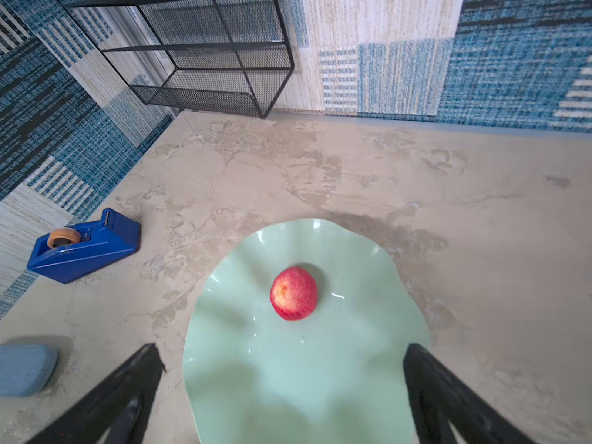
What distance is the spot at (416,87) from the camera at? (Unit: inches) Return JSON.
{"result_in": 16.1}
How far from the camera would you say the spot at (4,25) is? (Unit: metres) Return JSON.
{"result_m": 0.390}
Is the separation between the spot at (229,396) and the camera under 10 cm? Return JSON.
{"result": false}
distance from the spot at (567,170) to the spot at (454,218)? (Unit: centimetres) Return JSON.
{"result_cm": 14.2}
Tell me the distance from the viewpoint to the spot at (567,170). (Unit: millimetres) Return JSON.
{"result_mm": 321}
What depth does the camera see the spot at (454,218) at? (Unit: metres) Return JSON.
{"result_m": 0.322}
